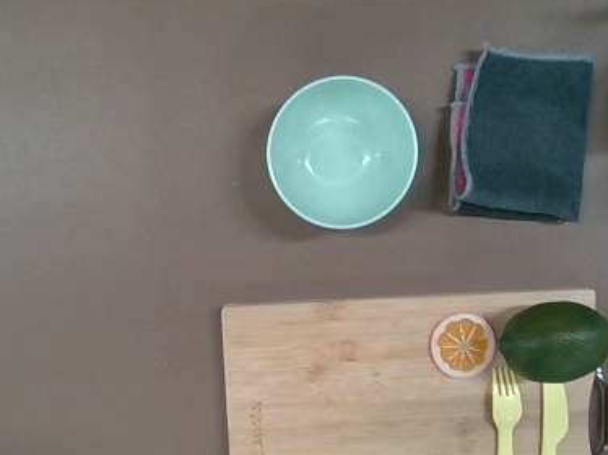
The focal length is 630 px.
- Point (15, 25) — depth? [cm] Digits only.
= 54.7
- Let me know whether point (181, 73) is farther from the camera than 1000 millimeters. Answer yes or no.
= No
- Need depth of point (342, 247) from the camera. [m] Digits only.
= 0.566
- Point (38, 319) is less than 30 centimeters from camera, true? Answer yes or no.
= No
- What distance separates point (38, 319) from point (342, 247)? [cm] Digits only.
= 28.3
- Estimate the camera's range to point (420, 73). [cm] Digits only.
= 56.6
